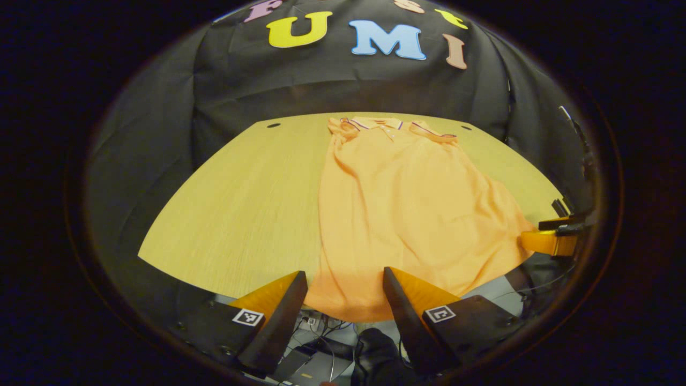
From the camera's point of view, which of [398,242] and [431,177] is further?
[431,177]

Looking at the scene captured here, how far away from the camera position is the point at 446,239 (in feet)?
0.573

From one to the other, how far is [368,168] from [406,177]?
70 millimetres

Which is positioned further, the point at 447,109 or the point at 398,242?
the point at 447,109

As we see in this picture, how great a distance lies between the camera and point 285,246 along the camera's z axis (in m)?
0.185

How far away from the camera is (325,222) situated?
0.210 meters

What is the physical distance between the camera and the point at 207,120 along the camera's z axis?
26.91 inches

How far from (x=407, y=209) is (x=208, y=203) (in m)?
0.338

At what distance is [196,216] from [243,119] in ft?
2.547

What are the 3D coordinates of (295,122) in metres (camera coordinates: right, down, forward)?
(-0.192, -0.342, 0.626)

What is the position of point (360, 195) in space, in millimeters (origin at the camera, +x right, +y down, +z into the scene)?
(26, -1, 243)

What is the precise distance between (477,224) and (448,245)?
65 mm

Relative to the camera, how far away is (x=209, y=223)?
0.211m

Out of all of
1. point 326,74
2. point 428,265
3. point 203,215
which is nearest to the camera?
point 428,265

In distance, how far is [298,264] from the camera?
0.547ft

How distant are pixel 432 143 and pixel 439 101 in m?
0.573

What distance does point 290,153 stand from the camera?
0.381m

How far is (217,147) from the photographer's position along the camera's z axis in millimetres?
809

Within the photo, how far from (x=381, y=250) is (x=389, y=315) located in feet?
0.264

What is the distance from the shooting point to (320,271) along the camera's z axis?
0.160 metres

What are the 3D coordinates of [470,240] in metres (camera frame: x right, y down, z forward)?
(0.164, 0.065, 0.167)

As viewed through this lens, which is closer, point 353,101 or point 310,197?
point 310,197

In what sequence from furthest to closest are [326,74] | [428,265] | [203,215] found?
[326,74] → [203,215] → [428,265]
